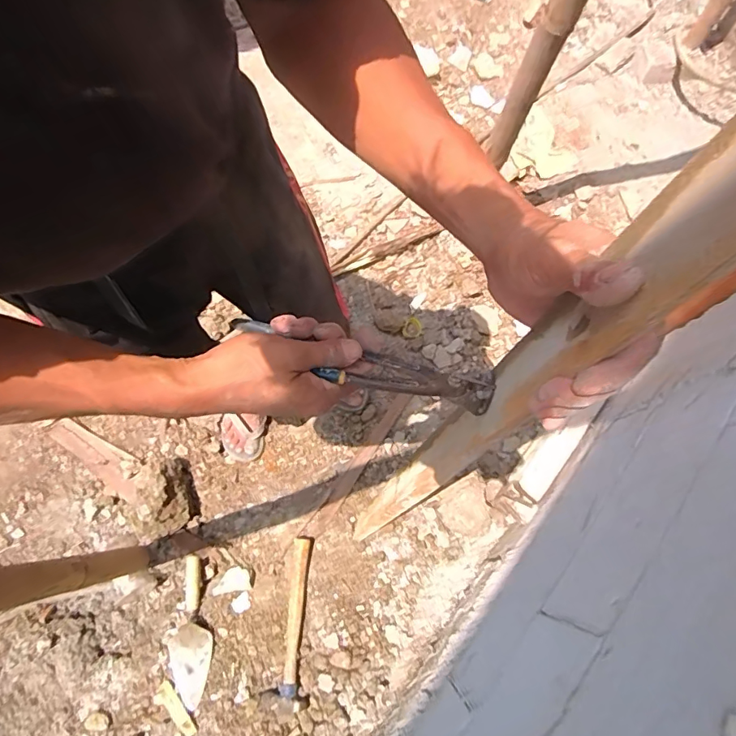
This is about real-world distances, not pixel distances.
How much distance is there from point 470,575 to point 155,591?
75.6cm

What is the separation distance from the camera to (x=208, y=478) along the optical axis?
1.157 metres

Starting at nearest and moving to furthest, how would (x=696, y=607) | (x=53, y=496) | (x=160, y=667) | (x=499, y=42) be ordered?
1. (x=696, y=607)
2. (x=160, y=667)
3. (x=53, y=496)
4. (x=499, y=42)

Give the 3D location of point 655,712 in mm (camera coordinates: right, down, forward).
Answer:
(237, 284, 401)

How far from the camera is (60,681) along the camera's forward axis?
1.023 metres

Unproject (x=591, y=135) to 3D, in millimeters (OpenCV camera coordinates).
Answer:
(721, -752, 1562)

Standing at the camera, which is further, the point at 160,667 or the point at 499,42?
the point at 499,42

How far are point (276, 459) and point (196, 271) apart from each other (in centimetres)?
67.4

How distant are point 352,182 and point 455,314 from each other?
50.1cm

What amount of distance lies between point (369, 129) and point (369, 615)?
99.5cm

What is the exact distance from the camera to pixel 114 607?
1153 millimetres

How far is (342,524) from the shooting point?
3.612ft

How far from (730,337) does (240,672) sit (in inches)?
44.19

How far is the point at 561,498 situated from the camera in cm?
94.9

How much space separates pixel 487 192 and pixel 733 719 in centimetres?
39.4

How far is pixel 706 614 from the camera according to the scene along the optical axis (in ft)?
1.380

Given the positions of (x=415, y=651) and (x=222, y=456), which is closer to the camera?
(x=415, y=651)

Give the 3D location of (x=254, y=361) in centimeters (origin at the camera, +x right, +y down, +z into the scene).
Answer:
(-8.0, -0.5, 34.2)

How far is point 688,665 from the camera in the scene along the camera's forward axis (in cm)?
40.2

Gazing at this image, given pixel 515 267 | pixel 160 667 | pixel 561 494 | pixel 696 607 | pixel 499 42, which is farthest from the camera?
pixel 499 42

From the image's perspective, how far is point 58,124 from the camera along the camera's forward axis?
237 millimetres

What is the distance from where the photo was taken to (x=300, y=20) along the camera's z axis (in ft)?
1.135
